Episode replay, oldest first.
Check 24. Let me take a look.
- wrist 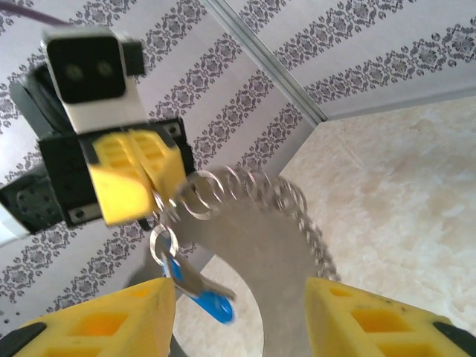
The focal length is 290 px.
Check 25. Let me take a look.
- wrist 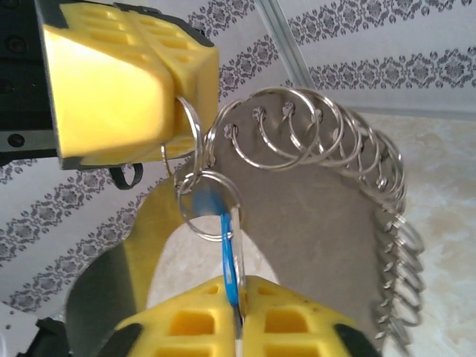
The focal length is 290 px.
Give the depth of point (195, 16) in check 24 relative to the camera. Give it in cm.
Around 77.8 centimetres.

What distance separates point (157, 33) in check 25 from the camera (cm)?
Maybe 9.8 centimetres.

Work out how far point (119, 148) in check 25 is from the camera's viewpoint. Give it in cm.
About 7.7 centimetres from the camera.

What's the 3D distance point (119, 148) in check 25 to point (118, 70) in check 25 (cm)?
Around 1.9 centimetres, point to point.

